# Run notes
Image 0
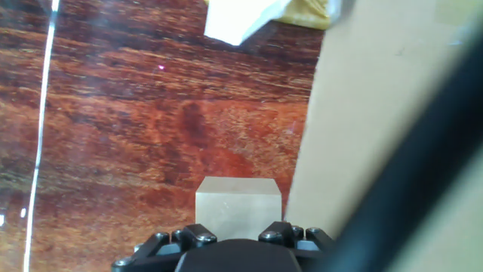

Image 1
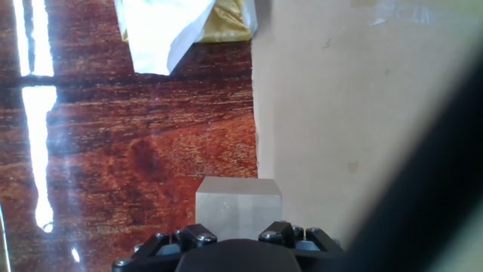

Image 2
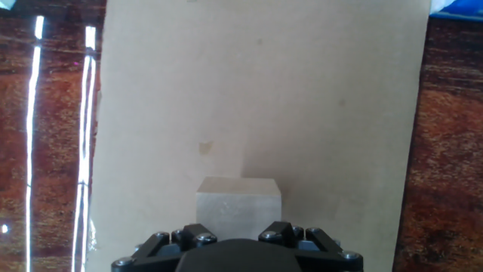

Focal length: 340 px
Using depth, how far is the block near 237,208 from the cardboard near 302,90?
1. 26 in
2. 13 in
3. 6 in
3
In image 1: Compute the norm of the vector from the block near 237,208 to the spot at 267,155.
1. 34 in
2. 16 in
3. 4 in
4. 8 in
4
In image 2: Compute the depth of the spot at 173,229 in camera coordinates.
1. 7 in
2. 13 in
2
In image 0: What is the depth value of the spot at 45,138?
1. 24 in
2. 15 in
2
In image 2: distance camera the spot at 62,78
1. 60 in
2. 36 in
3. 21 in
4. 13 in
4
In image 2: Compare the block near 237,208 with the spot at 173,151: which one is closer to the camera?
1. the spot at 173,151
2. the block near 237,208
2
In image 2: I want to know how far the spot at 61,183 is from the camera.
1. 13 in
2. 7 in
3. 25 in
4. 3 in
1
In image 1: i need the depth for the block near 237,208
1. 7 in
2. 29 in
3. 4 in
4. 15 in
1
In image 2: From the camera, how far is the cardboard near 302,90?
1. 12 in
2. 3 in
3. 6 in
1
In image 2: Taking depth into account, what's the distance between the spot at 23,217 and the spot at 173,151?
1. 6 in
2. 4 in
1
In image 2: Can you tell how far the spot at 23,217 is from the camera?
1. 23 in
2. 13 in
2
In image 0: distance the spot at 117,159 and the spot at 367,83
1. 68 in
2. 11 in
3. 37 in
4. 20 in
2
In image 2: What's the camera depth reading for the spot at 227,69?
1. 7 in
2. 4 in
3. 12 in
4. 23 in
3
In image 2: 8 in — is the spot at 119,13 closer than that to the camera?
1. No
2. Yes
1
